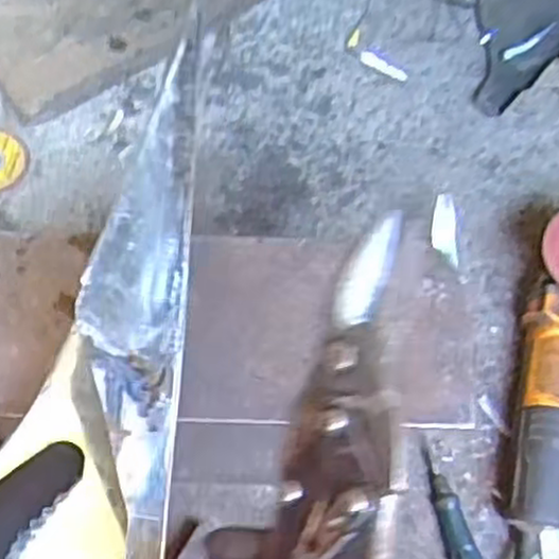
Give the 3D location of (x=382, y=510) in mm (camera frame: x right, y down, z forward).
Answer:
(34, 77, 266)

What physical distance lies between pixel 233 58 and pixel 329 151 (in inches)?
5.65

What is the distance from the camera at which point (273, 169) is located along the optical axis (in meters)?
0.859

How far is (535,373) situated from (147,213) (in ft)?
1.447

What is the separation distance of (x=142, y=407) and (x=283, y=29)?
0.622m

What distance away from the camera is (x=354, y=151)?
2.868 ft

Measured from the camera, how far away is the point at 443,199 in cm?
77.1

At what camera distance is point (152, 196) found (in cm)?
45.4

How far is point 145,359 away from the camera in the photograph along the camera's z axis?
404 millimetres

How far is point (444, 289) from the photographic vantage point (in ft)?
1.762

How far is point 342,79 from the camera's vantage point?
2.958ft

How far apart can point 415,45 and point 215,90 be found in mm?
216

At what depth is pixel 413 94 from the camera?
0.903m

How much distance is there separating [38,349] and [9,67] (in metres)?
0.431

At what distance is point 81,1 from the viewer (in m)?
0.857

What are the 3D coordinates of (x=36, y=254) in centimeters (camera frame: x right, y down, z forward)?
(-15.6, -1.6, 51.6)

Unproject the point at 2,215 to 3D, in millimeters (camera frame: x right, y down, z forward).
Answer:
(-271, -61, 788)
